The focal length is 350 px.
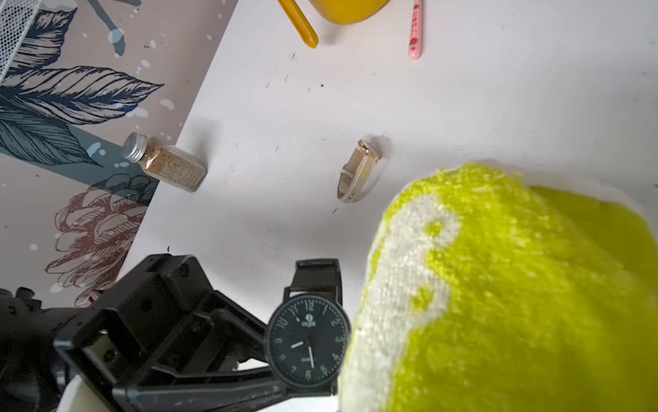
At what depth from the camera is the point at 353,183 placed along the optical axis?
419mm

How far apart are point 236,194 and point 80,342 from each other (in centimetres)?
41.6

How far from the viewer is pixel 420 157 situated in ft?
1.325

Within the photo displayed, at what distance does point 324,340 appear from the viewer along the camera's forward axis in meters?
0.153

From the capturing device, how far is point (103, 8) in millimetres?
669

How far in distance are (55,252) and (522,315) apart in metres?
0.827

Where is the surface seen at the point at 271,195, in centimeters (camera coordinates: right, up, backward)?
(-8.1, 1.3, -52.8)

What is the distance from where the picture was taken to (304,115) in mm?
540

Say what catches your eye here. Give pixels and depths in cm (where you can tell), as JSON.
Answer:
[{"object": "yellow-green cloth", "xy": [521, 333]}, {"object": "beige watch", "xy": [360, 169], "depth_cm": 41.5}]

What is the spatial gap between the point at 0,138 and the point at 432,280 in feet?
2.519

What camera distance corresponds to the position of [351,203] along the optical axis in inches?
17.36

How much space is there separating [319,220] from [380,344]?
39.1cm

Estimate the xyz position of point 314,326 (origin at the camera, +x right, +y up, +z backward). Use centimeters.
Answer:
(-0.6, -5.0, -15.5)

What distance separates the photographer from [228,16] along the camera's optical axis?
32.49 inches

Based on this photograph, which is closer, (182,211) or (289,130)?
(289,130)

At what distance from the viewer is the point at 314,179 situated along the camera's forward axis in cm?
48.8

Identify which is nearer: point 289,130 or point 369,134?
point 369,134

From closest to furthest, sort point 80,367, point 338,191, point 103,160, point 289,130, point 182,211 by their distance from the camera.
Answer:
point 80,367, point 338,191, point 289,130, point 182,211, point 103,160
